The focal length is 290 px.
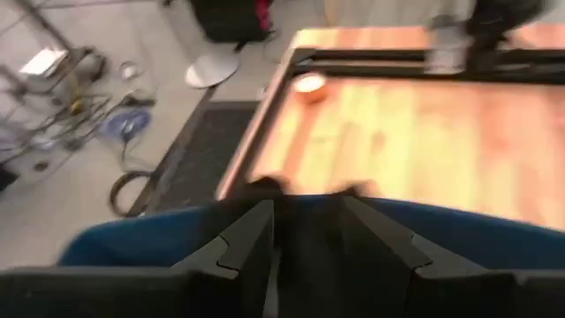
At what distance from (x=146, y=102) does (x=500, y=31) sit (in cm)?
198.0

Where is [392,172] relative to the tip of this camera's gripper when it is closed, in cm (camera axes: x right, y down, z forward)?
(16.6, -0.2, 35.7)

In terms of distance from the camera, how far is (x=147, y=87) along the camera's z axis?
2045mm

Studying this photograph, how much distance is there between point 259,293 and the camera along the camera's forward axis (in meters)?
0.074

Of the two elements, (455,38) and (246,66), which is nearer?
(455,38)

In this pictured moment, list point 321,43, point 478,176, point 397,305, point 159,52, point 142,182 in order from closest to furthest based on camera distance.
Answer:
1. point 397,305
2. point 478,176
3. point 321,43
4. point 142,182
5. point 159,52

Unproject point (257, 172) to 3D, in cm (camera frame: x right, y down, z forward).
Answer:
(-5.0, 2.0, 52.4)

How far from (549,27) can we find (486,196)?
389 mm

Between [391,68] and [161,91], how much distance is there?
1795 mm

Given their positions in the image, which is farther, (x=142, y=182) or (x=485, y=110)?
(x=142, y=182)

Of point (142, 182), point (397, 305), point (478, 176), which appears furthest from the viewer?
point (142, 182)

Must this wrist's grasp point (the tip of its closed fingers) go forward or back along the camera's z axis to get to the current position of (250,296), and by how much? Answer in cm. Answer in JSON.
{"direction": "back", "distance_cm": 4.5}

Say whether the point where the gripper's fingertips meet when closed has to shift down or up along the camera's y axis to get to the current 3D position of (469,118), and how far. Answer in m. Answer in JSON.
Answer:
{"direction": "up", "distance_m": 0.094}

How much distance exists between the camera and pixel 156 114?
184.2 cm

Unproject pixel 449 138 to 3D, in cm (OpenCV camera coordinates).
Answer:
(27.7, -4.0, 47.7)

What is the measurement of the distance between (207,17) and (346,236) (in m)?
2.236

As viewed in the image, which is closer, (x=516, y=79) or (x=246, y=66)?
(x=516, y=79)

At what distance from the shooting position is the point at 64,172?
5.649 ft

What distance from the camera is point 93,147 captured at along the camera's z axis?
5.905 feet

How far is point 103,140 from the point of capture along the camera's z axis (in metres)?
1.816

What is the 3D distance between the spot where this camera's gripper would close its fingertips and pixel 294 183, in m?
0.387

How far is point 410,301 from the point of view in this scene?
61 millimetres

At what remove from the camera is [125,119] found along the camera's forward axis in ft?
6.161

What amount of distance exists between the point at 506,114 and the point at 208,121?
2.264 feet

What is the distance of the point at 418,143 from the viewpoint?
19.05 inches

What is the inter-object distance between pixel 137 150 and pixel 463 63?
1680mm

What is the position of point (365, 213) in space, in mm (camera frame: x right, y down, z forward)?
(25, 16, 88)
